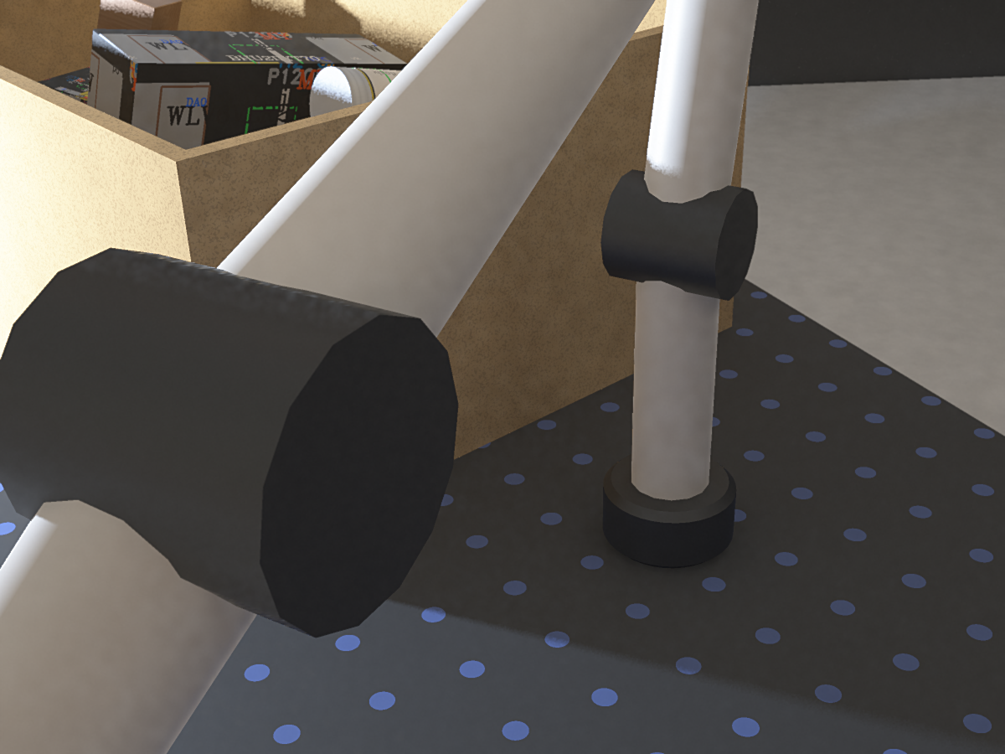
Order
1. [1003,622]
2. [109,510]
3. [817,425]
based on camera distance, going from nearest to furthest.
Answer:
[109,510] → [1003,622] → [817,425]

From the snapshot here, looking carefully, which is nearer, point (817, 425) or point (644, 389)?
point (644, 389)

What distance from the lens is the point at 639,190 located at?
23.42 inches

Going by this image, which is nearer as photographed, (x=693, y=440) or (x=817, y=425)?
(x=693, y=440)

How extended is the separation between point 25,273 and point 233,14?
0.522 metres

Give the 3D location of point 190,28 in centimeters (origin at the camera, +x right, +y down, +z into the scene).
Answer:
(-28.9, -32.3, 119.3)

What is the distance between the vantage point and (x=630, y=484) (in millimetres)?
668

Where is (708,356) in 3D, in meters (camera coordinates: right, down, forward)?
(0.099, -0.010, 0.622)

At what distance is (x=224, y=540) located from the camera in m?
0.187

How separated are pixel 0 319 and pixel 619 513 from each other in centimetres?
44.7

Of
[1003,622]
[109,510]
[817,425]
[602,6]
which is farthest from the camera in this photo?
[817,425]

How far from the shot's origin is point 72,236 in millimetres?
698

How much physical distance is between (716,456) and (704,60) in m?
0.268

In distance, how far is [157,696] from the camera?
0.678ft

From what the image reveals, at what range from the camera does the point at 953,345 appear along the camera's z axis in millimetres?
2492

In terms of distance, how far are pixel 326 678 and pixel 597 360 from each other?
302mm

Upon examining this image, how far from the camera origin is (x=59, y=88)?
0.931 m

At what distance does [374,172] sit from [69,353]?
71mm

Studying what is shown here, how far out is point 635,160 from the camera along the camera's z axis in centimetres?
77.5

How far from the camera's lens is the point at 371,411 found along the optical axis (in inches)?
7.89

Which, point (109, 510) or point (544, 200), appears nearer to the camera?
point (109, 510)

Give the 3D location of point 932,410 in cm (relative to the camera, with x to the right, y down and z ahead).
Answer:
(26.6, 2.0, 79.6)

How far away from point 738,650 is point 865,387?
277 mm
